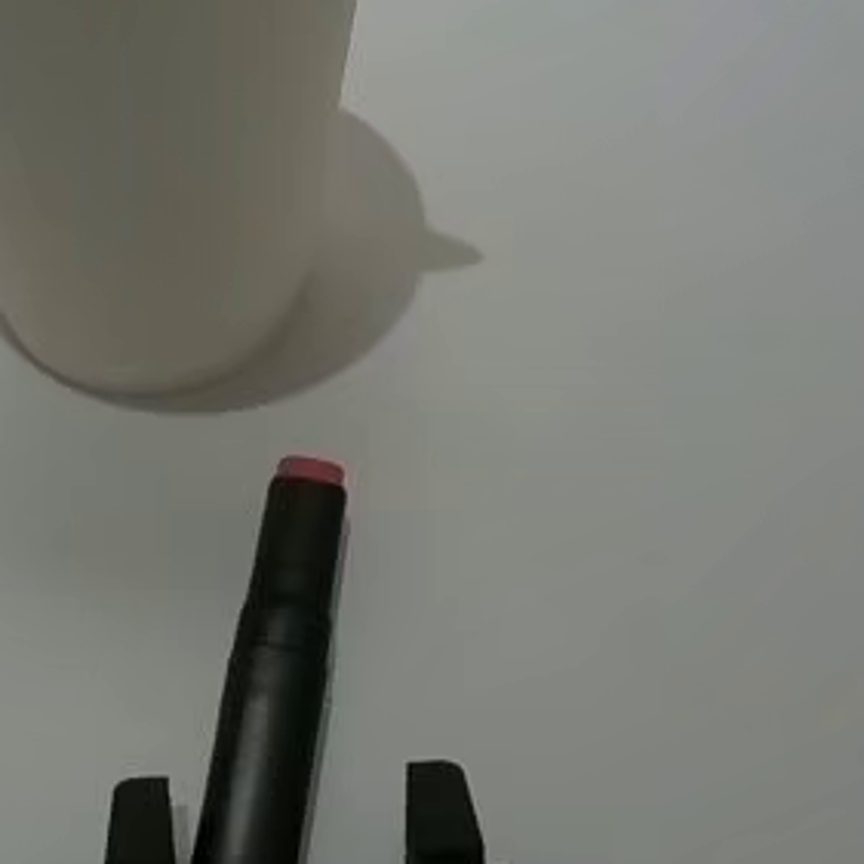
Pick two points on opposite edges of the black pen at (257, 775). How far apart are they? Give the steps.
Physical size ≈ 1.6 cm
Edges: (209, 768), (315, 784)
Size in the image = sqrt((315 - 209)^2 + (784 - 768)^2) = 107 px
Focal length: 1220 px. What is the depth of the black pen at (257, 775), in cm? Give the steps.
Depth = focal length * physical size / size in the image = 1220 * 1.6 / 107 = 18.2 cm
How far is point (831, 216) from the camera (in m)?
0.258
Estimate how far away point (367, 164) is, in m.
0.265
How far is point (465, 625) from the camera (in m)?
0.208
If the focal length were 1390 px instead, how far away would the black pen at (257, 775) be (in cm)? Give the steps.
Depth = focal length * physical size / size in the image = 1390 * 1.6 / 107 = 20.8 cm
